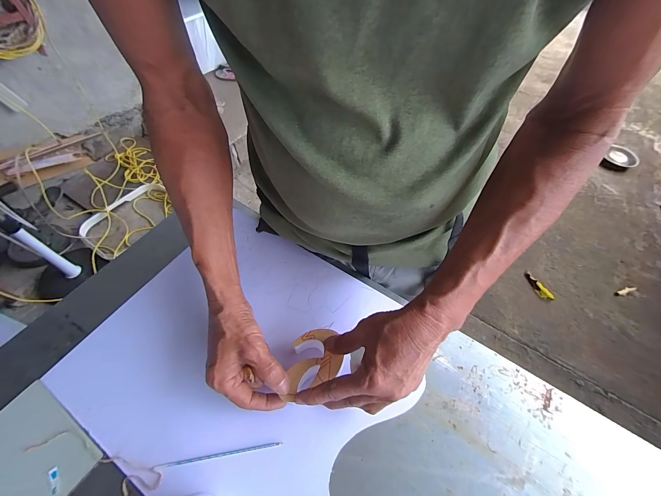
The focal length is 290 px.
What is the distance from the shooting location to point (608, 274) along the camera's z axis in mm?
1403

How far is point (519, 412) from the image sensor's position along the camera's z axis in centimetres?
35.4

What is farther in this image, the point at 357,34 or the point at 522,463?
the point at 522,463

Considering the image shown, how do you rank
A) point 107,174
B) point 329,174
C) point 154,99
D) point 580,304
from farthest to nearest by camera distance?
1. point 107,174
2. point 580,304
3. point 154,99
4. point 329,174

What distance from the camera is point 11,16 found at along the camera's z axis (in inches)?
46.07

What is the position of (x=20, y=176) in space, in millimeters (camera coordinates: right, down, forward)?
(-1166, -269, 1073)

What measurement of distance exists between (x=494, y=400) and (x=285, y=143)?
392 mm

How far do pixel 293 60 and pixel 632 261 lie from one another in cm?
196.4

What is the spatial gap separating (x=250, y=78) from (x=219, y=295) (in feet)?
0.729

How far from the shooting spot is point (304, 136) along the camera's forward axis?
0.259 meters

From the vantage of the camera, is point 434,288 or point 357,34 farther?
point 434,288

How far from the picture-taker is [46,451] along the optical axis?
0.316 metres

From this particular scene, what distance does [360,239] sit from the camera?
33.8 centimetres

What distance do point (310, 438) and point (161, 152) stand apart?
14.46 inches

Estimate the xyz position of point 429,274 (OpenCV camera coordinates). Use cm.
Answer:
(16.4, 4.4, 47.2)

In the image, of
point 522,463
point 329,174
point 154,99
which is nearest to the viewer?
point 329,174

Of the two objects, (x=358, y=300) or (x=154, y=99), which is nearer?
(x=154, y=99)

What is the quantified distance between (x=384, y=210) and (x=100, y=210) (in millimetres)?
1704

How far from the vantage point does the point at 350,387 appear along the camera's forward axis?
28.3 centimetres

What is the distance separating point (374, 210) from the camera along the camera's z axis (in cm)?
27.6

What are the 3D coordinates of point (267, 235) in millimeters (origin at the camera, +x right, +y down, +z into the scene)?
(-107, -21, 483)

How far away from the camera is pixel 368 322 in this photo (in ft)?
1.001

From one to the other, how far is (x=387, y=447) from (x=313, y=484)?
91 millimetres
